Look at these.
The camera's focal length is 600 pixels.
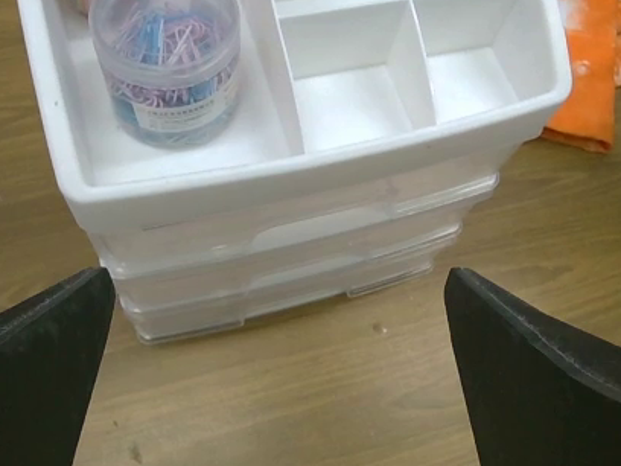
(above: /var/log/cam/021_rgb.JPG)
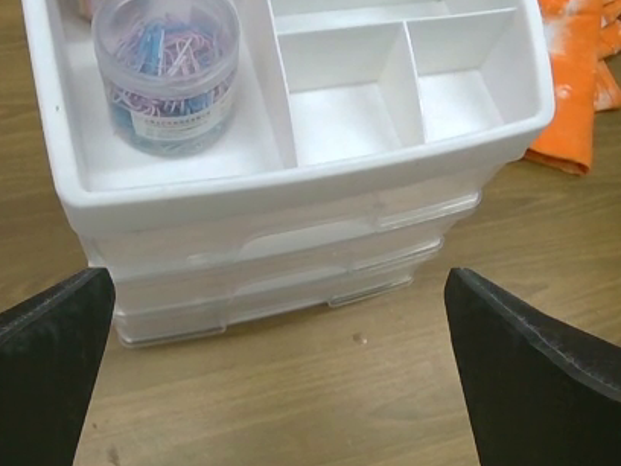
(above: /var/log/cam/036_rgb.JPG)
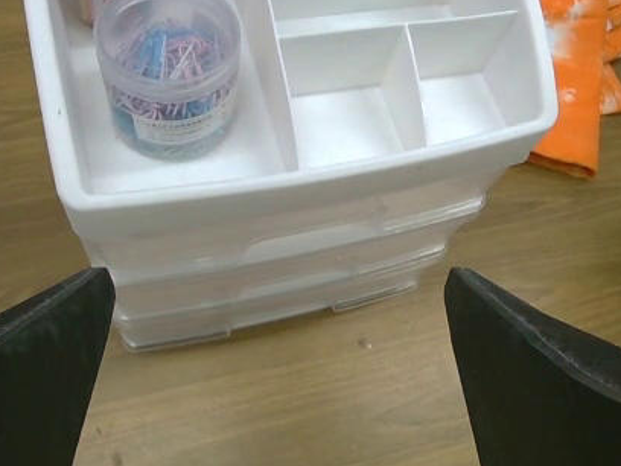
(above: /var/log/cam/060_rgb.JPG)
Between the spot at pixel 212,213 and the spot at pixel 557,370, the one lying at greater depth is the spot at pixel 212,213.
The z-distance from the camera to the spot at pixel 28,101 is 50.5 centimetres.
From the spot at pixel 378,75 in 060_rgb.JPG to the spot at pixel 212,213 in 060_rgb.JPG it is 11.2 centimetres.
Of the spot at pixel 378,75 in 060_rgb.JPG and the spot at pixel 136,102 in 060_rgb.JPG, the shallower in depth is the spot at pixel 136,102 in 060_rgb.JPG.
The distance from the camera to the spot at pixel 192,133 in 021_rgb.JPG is 25.9 centimetres.
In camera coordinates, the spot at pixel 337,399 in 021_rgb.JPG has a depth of 43.5 centimetres.
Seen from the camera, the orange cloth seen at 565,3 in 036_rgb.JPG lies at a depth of 58.3 centimetres.
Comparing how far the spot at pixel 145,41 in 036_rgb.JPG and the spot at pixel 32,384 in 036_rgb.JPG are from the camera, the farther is the spot at pixel 145,41 in 036_rgb.JPG.
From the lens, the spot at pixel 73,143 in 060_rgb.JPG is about 23.0 centimetres away.
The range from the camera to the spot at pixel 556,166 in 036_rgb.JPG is 56.6 centimetres.
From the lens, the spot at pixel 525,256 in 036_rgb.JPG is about 52.4 centimetres away.
